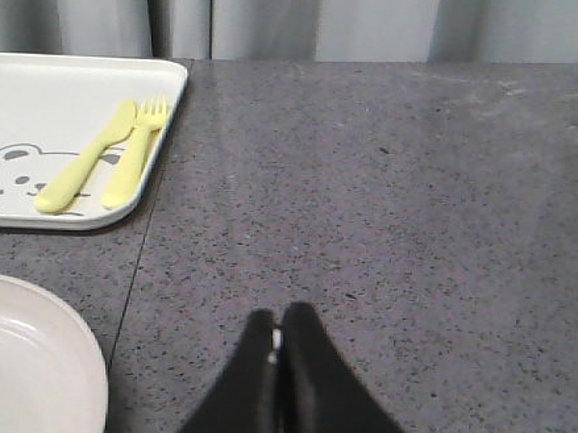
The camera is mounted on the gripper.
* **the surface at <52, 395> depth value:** 30.1 centimetres
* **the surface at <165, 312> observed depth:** 35.6 centimetres
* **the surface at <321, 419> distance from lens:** 7.9 centimetres
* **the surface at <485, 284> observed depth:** 38.6 centimetres
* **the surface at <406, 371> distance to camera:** 32.8 centimetres
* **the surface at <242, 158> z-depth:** 50.0 centimetres
